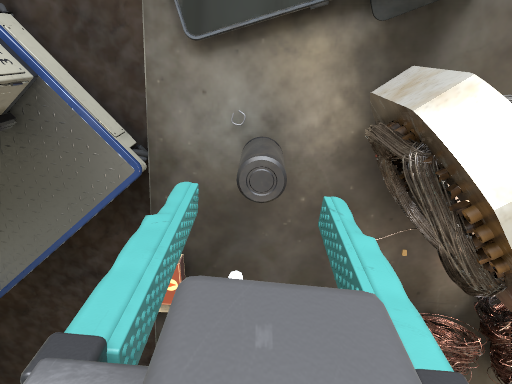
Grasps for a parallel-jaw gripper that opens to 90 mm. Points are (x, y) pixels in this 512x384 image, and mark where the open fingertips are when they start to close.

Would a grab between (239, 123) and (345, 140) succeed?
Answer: No

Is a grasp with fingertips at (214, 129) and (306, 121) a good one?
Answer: No

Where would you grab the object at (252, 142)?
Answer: [[224, 165], [299, 166]]

